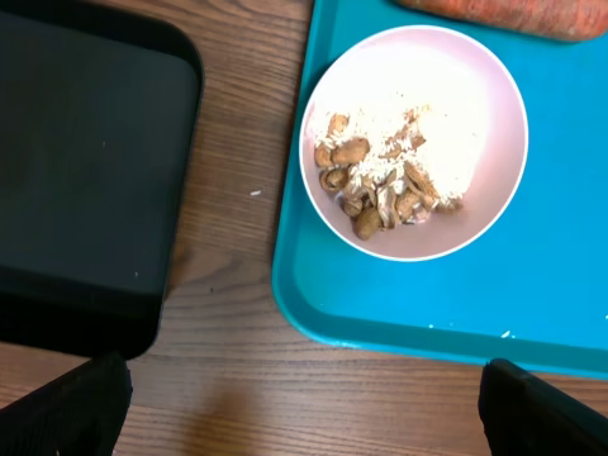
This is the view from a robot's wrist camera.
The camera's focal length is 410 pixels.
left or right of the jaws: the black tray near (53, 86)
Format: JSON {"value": "left"}
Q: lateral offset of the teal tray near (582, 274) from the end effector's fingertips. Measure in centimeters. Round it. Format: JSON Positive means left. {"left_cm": -19}
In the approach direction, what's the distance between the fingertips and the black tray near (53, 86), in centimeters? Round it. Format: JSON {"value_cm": 18}
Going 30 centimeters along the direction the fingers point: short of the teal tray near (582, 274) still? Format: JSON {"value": false}
